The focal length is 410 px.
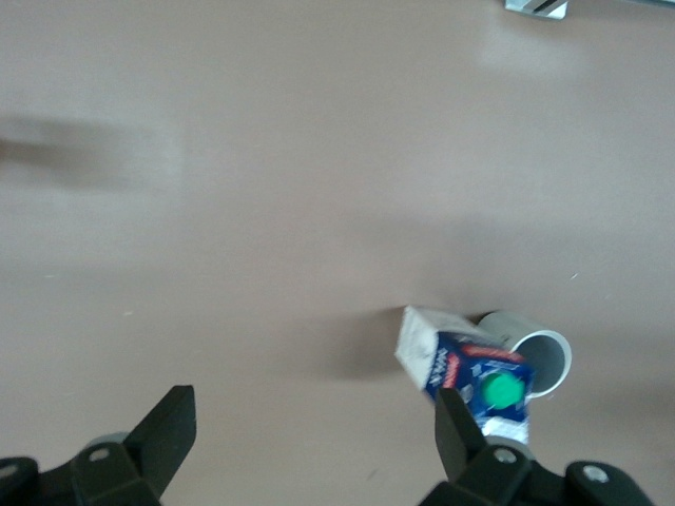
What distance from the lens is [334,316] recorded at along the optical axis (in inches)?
21.40

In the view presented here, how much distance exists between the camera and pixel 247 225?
0.510m

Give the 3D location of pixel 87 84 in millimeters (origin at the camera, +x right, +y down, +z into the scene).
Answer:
(-289, -197, 462)

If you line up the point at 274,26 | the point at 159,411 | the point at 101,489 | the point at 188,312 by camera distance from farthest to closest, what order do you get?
the point at 188,312
the point at 274,26
the point at 159,411
the point at 101,489

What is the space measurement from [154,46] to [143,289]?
0.286 m

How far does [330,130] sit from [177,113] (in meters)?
0.182

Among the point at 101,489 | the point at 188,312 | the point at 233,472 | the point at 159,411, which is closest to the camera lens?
the point at 101,489

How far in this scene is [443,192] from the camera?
0.535 metres

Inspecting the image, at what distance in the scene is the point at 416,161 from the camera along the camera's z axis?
52.4 centimetres

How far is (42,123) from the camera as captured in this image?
0.462 metres

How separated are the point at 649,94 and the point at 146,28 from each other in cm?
64.7

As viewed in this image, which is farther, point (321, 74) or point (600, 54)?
point (600, 54)

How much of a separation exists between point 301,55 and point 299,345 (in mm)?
363

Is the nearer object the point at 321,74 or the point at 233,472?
the point at 321,74

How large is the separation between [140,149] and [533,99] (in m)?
0.497

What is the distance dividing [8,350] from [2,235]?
5.59 inches

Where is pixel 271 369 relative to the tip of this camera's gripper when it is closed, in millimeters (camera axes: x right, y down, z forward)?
(-82, 87, 380)

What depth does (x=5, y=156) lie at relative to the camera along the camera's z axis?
1.519ft

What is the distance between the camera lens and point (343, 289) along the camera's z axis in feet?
1.768

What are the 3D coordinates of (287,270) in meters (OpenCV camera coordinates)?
(-0.068, 0.017, 0.525)

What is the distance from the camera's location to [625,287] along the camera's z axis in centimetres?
59.4

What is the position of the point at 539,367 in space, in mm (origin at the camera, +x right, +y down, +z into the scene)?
(260, 144, 531)

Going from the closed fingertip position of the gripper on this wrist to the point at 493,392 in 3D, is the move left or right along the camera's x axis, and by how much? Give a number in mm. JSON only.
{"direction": "right", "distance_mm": 146}

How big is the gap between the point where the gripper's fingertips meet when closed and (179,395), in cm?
5.4

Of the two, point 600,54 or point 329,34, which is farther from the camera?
point 600,54

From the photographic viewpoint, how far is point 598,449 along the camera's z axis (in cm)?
63.5

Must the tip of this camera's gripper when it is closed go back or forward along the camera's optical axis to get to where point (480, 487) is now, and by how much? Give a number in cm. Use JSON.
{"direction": "back", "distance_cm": 7.5}
